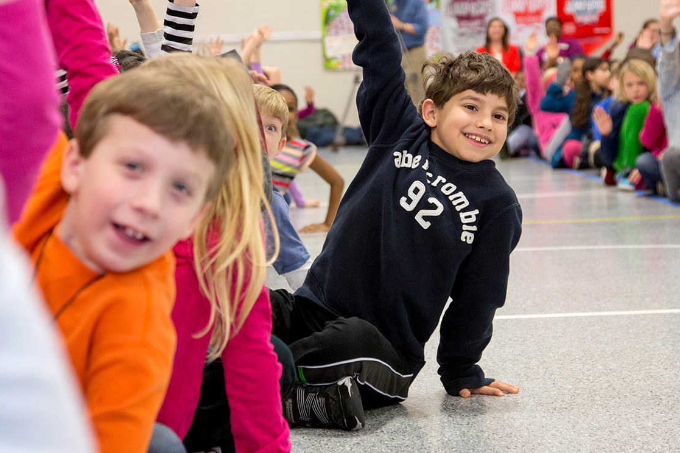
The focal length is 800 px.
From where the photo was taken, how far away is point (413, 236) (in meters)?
1.56

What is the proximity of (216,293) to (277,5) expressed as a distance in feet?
24.9

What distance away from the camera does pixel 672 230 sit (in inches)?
132

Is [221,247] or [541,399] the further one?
[541,399]

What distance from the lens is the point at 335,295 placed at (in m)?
1.62

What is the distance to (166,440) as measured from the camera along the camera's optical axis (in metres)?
0.89

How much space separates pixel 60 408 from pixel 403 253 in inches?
47.8

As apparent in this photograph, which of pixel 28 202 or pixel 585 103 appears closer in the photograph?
pixel 28 202

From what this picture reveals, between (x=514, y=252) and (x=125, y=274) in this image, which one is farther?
(x=514, y=252)

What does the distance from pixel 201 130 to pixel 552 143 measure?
569 cm

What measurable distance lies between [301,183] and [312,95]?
2.43 meters

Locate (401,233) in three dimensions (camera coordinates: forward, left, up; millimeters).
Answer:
(1567, -120, -14)

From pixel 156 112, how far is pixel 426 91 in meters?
1.06

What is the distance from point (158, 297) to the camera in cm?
79

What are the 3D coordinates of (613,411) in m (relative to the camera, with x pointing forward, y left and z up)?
(1.48, -0.50, -0.34)

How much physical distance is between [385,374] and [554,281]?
1210 mm

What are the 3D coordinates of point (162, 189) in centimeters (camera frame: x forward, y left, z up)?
(72, 16, 3)

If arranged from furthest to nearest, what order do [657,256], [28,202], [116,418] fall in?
[657,256]
[28,202]
[116,418]

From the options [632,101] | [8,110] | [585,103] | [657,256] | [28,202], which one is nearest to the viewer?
[8,110]

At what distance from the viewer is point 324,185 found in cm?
542

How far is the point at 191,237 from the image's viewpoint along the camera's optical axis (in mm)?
1042

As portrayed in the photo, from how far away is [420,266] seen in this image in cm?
156

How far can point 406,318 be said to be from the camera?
1576 mm
